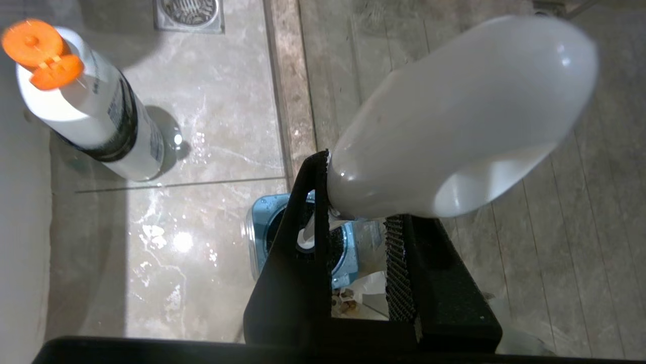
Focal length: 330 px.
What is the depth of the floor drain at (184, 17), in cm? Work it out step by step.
True size ≈ 10.1 cm
Opposite edges: (154, 17), (223, 17)
Size in the image = 223 − 154 = 69 px
Depth = focal length × true size / size in the image = 330 × 10.1 / 69 = 48.3 cm
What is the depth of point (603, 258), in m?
0.63
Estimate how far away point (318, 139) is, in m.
0.48
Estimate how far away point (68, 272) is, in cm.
40.9
